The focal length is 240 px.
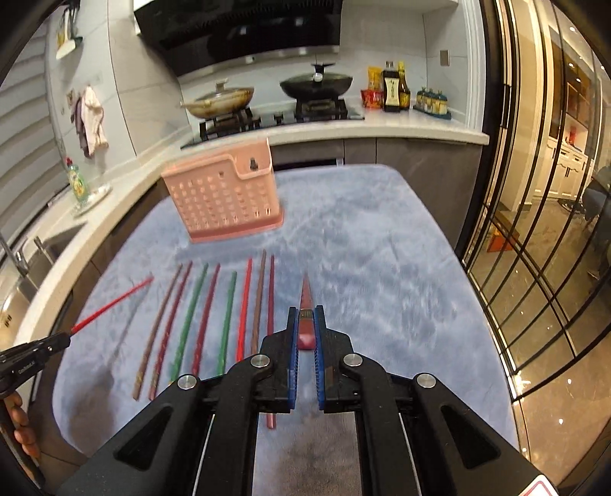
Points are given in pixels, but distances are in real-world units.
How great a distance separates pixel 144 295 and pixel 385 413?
40.4 centimetres

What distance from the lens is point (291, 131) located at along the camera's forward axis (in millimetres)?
717

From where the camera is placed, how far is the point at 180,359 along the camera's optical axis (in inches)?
9.33

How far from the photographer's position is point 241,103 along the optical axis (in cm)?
82.9

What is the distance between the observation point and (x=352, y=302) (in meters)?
0.27

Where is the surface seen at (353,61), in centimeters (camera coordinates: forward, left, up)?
(94.3, -25.2, 106.4)

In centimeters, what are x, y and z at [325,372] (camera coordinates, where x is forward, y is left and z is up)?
(7.6, -0.6, -4.1)

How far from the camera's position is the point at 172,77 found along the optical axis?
86.3 cm

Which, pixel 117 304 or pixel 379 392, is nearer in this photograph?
pixel 379 392

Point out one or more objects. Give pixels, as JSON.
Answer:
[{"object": "dark maroon chopstick", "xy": [306, 301]}]

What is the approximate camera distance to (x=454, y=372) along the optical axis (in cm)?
18.6

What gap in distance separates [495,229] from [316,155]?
1102mm

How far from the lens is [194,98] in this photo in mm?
1036

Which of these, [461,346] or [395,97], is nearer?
[461,346]

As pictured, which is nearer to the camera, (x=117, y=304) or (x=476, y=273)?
(x=117, y=304)

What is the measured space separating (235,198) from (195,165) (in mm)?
85

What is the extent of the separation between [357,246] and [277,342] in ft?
0.89

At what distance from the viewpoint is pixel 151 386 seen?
20.8 cm
